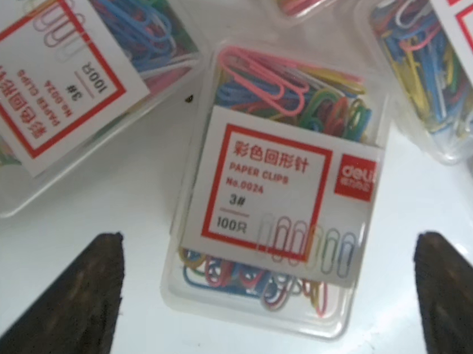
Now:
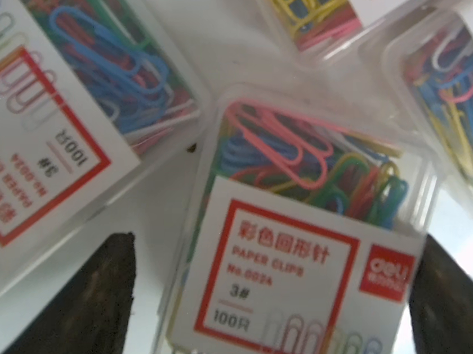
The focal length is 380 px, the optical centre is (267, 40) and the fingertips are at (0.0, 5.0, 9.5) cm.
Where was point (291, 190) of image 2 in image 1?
[277, 119]
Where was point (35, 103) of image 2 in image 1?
[67, 39]
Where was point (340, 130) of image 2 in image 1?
[314, 68]
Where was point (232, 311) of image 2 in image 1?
[232, 216]
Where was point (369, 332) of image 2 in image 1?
[345, 227]
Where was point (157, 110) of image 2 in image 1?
[163, 59]
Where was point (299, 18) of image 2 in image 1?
out of view
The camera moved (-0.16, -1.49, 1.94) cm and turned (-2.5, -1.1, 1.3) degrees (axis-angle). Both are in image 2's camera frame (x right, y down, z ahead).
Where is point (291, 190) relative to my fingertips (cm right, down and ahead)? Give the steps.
Match in image 1: (277, 119)
Lens distortion: small
Without the rotation = (277, 119) rotated by (2.5, 1.1, -1.3) degrees = (286, 102)
Disparity in y = 102 - 190 = -88 px
Pixels from centre = 102 - 40 = 62 px
Depth = (focal length * move down - pixels from centre * move ahead) / disparity = (380 * (-1.49) - 62 * 1.94) / (-88) = (-566.2 - 120.28) / (-88) = -686.48 / (-88) = 7.8 cm
Right of the camera ~ 0.5 cm
Down from the camera ~ 2.9 cm
From the fingertips = (right, down, depth) - fingertips = (0.5, 2.9, 7.8) - (0.0, 5.0, 9.5) = (0.5, -2.1, -1.7) cm
Between the fingers? no
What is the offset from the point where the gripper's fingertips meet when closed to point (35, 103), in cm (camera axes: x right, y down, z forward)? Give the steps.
Match in image 1: (67, 39)
Lens distortion: small
Without the rotation = (67, 39) rotated by (2.5, 1.1, -1.3) degrees = (76, 27)
Disparity in y = 27 - 103 = -76 px
Pixels from centre = 27 - 40 = -13 px
Depth = (focal length * move down - pixels from centre * move ahead) / disparity = (380 * (-1.49) - (-13) * 1.94) / (-76) = (-566.2 - (-25.22)) / (-76) = -540.98 / (-76) = 7.1 cm
Right of the camera = (x - centre x) * depth / focal length = (35 - 267) * 7.1 / 380 = -4.3 cm
Down from the camera = (y - centre y) * depth / focal length = (103 - 40) * 7.1 / 380 = 1.2 cm
From the fingertips = (right, down, depth) - fingertips = (-4.3, 1.2, 7.1) - (0.0, 5.0, 9.5) = (-4.3, -3.8, -2.4) cm
Between the fingers? no
